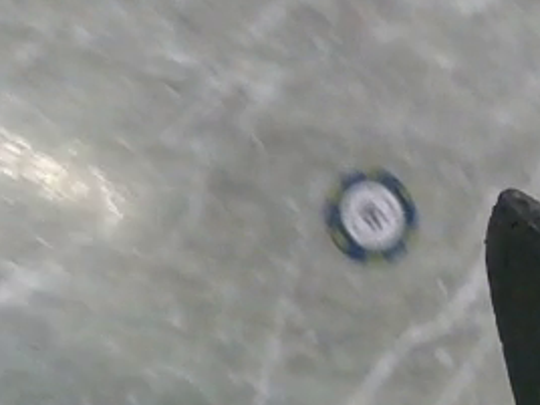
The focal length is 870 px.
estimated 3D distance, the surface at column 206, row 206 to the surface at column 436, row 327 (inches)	4.4
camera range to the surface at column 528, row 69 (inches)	15.8
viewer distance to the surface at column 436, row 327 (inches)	15.0
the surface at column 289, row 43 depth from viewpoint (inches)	14.8
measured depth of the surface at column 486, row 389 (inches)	15.1
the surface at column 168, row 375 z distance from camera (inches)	13.9
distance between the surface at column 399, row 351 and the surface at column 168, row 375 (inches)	3.8
